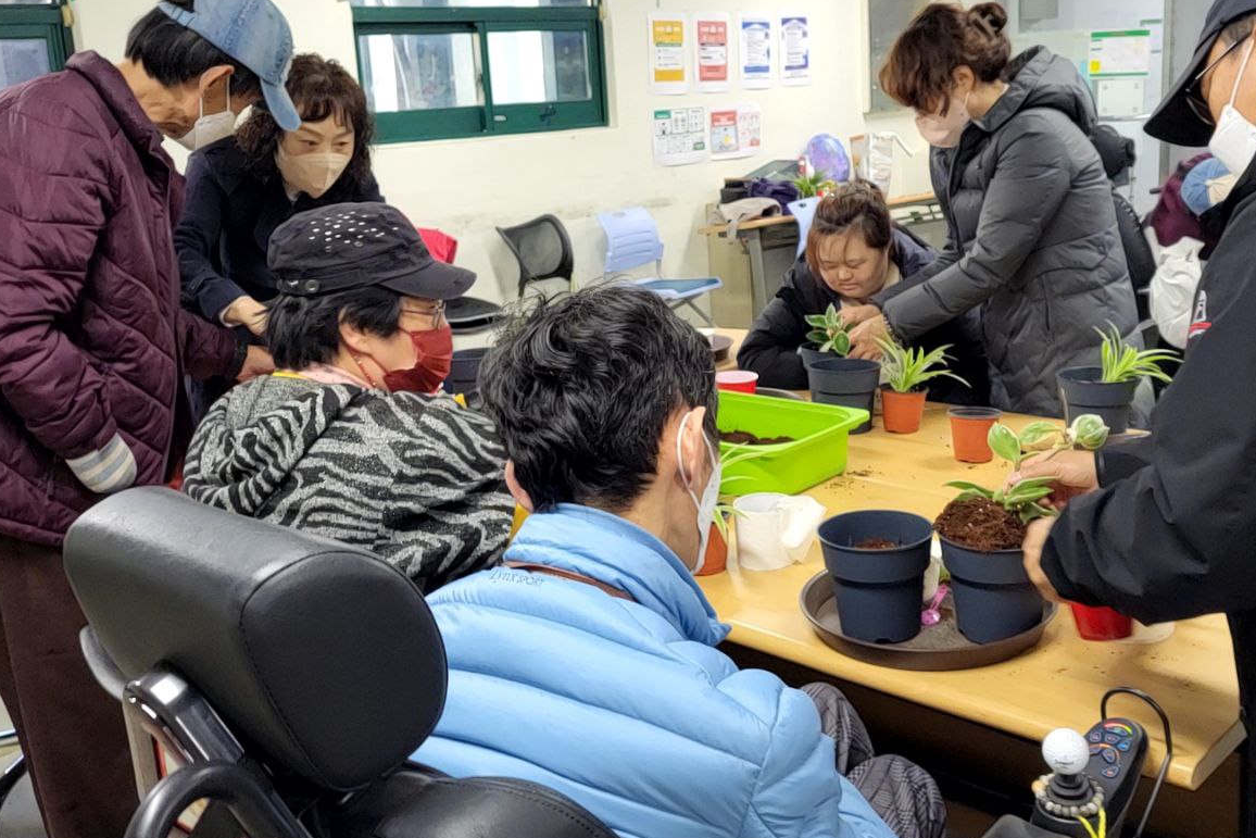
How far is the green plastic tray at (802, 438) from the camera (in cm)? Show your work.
Edges: (716, 419), (869, 419)
Physical size ≈ 28.3 cm
Apparent size = 869 − 716 = 153 px
Focal length ≈ 1190 px
Distance from the camera = focal length × physical size ÷ apparent size = 1190 × 28.3 ÷ 153 = 220.1 cm
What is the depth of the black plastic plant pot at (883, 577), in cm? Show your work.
Edges: (877, 509), (877, 644)
Physical size ≈ 17.2 cm
Apparent size = 644 − 509 = 135 px
Distance from the camera = focal length × physical size ÷ apparent size = 1190 × 17.2 ÷ 135 = 151.6 cm
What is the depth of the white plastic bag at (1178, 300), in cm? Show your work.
Edges: (1187, 237), (1165, 341)
Physical size ≈ 27.7 cm
Apparent size = √((1187 − 1165)² + (341 − 237)²) = 106 px
Distance from the camera = focal length × physical size ÷ apparent size = 1190 × 27.7 ÷ 106 = 311.0 cm
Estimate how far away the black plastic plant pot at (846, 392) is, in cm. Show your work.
Edges: (856, 358), (856, 431)
Physical size ≈ 15.6 cm
Apparent size = 431 − 358 = 73 px
Distance from the camera = focal length × physical size ÷ apparent size = 1190 × 15.6 ÷ 73 = 254.3 cm
